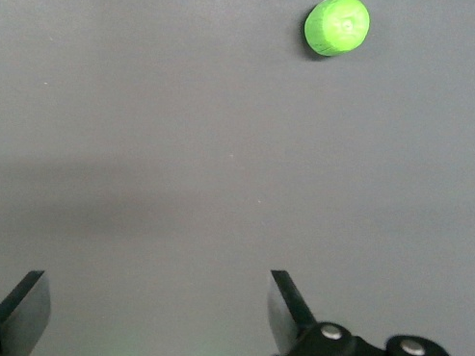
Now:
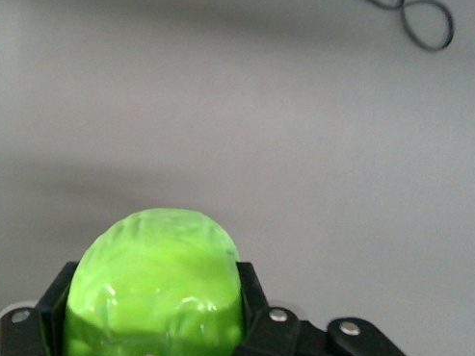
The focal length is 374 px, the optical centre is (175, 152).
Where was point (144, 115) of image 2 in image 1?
[217, 17]
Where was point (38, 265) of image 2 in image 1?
[134, 168]
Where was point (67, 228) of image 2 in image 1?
[157, 131]
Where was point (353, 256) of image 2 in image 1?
[409, 121]
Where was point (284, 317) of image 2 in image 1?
on the gripper
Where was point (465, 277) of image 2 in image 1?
out of view
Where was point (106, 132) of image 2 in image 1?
[184, 37]
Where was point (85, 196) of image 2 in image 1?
[170, 99]
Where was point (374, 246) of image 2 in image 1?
[427, 110]
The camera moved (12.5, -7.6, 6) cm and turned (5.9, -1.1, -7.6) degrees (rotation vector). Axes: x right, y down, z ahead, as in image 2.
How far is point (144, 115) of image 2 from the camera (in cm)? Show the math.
Match in image 1: (217, 17)
Lens distortion: small
Corrected for the turn = (217, 17) rotated by (-5.9, 1.1, 7.6) degrees = (237, 66)
Disparity in x = 237 - 144 = 93 px
Pixels from centre = 237 - 175 = 62 px
Depth = (focal length × move right - pixels from centre × move ahead) / disparity = (374 × 12.5 - 62 × 6) / 93 = (4675 - 372) / 93 = 4303 / 93 = 46.3 cm
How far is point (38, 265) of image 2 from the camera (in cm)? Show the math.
Match in image 1: (134, 168)
Lens distortion: small
Corrected for the turn = (134, 168) rotated by (-5.9, 1.1, 7.6) degrees = (137, 202)
Disparity in x = 137 - 38 = 99 px
Pixels from centre = 137 - 175 = -38 px
Depth = (focal length × move right - pixels from centre × move ahead) / disparity = (374 × 12.5 - (-38) × 6) / 99 = (4675 - (-228)) / 99 = 4903 / 99 = 49.5 cm
